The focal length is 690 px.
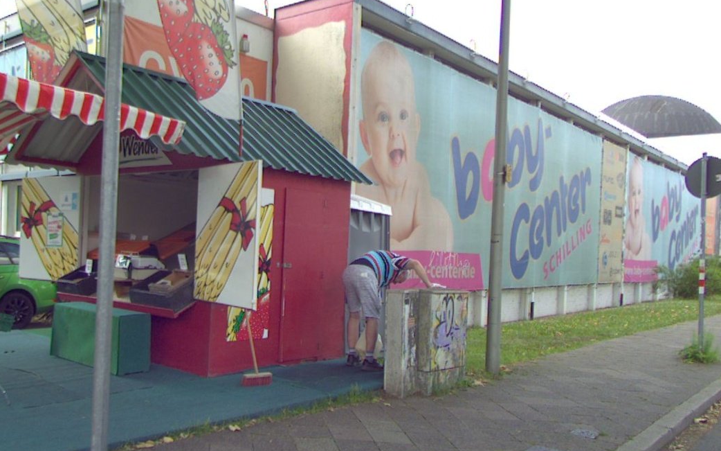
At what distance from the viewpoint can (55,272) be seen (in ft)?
25.7

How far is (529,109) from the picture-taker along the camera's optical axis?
78.8 feet

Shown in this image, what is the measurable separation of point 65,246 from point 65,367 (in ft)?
6.60

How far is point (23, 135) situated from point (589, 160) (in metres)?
25.6

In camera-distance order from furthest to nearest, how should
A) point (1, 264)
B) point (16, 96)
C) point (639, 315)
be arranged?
point (639, 315), point (1, 264), point (16, 96)

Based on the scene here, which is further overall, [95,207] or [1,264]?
[1,264]

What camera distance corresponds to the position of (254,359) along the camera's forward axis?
6.92m

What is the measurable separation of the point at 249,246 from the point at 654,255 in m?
35.4

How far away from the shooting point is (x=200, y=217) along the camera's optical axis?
651 cm

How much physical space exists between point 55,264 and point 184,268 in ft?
7.37

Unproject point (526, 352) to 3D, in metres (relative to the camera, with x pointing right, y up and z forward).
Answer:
(2.31, -1.75, 10.28)

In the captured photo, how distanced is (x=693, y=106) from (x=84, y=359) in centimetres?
7235

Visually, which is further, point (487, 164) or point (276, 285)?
point (487, 164)

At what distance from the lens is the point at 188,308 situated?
21.8ft

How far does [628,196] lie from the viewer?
34.2m

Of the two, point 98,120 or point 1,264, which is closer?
point 98,120

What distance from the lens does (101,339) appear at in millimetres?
6326

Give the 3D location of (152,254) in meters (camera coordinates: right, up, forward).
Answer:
(-2.50, -0.33, 7.99)

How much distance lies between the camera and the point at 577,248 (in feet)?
93.3

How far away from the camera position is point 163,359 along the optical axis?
682cm

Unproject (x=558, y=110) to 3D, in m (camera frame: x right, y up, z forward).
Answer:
(7.07, 4.02, 27.03)

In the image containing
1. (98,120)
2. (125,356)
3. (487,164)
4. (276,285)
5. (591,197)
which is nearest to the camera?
(98,120)

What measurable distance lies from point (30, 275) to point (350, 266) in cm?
401
